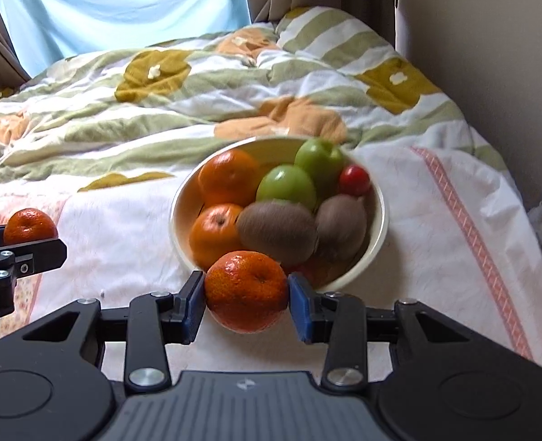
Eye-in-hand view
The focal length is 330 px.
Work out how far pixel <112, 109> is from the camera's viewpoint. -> 862 millimeters
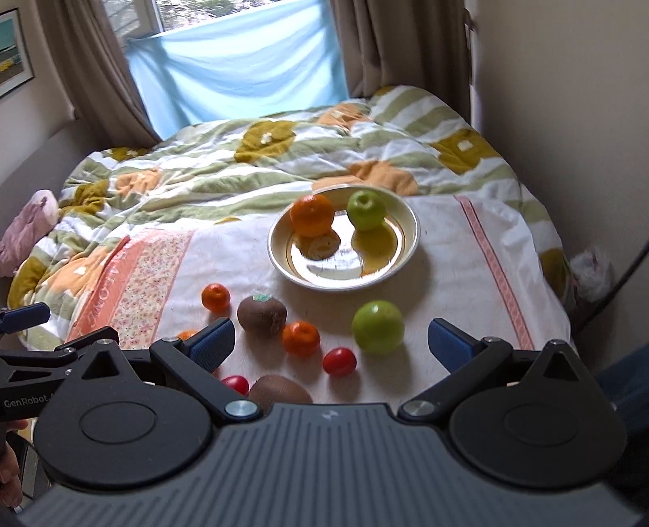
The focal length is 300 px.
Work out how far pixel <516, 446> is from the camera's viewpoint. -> 39 millimeters
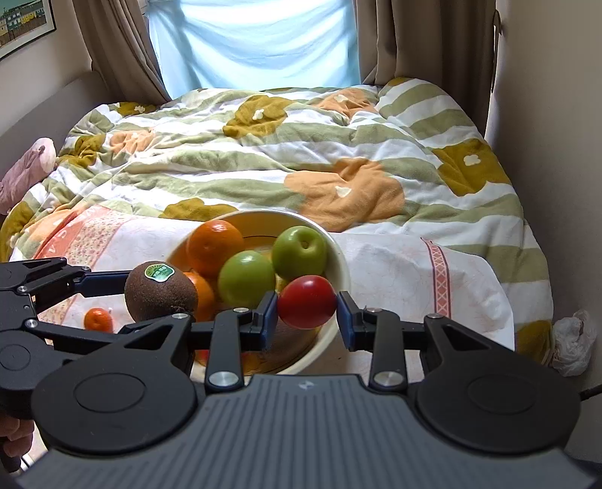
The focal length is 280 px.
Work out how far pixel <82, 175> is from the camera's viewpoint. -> 874 millimeters
